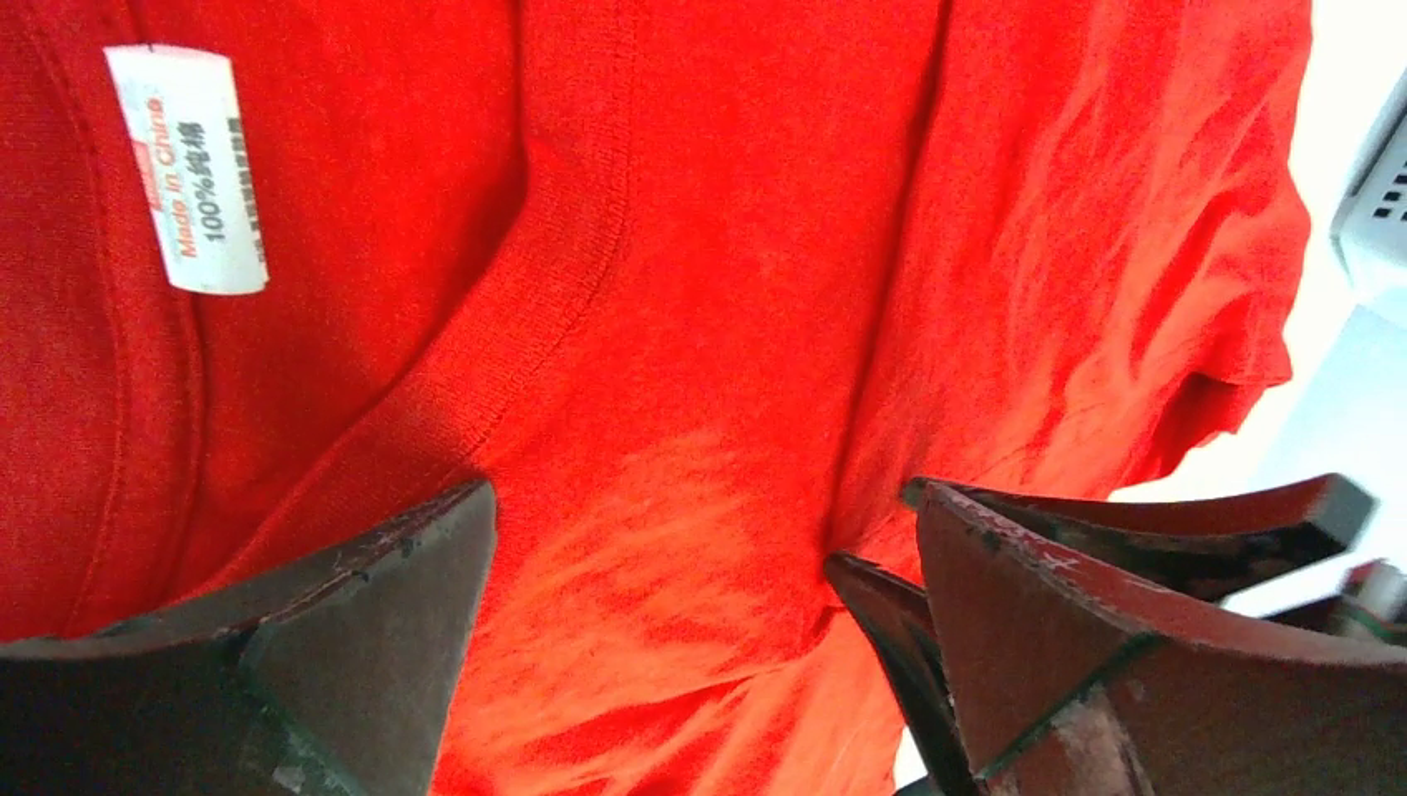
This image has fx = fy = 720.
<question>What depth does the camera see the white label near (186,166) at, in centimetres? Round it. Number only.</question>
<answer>10</answer>
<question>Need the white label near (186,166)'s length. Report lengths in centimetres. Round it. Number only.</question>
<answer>3</answer>
